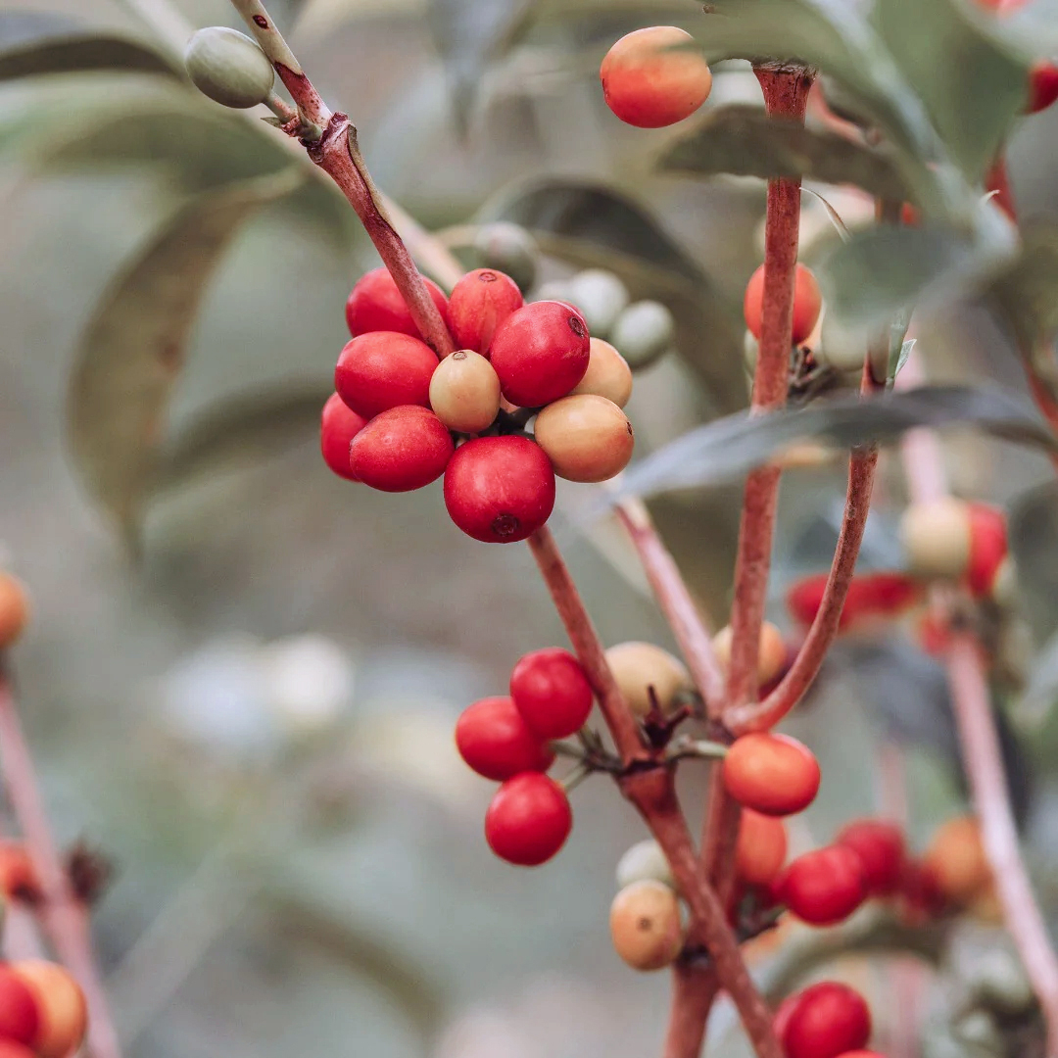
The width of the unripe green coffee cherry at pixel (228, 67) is 1 centimetre.
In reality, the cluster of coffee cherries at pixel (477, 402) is 3 centimetres wide.
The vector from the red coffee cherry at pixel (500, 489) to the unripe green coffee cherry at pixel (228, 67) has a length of 5 centimetres.
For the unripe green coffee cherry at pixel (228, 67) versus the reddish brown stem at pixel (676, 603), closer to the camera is the unripe green coffee cherry.
